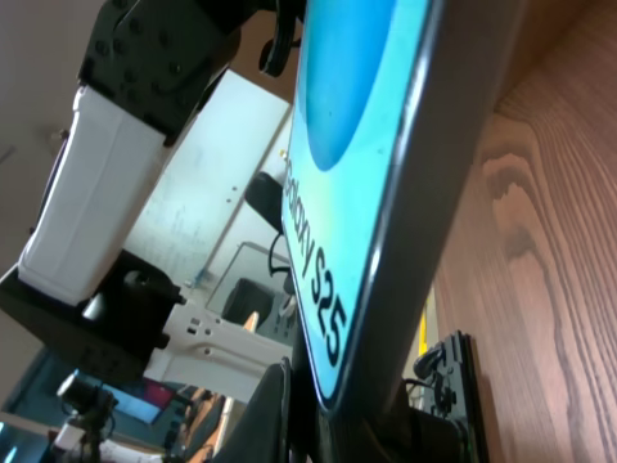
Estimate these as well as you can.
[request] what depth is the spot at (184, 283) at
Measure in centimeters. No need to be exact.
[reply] I'd say 350 centimeters.
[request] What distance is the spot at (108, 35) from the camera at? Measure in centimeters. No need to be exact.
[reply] I'd estimate 20 centimeters.
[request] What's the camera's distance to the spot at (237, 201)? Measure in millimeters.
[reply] I'd estimate 2987 millimeters.
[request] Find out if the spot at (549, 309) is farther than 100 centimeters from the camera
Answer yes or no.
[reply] No
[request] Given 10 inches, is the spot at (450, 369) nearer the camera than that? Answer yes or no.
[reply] No
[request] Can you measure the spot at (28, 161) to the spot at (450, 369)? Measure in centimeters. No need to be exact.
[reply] Somewhere around 327 centimeters.
